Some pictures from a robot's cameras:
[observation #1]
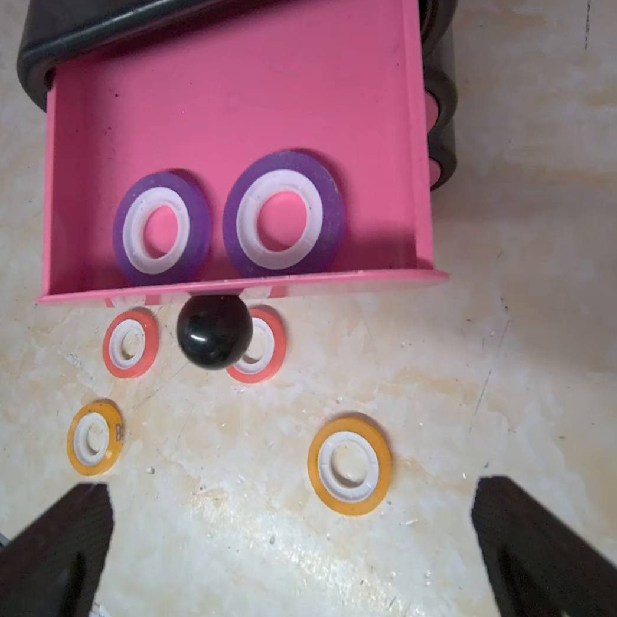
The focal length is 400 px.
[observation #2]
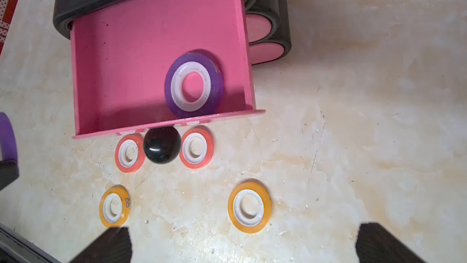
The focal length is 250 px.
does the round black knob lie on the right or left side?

left

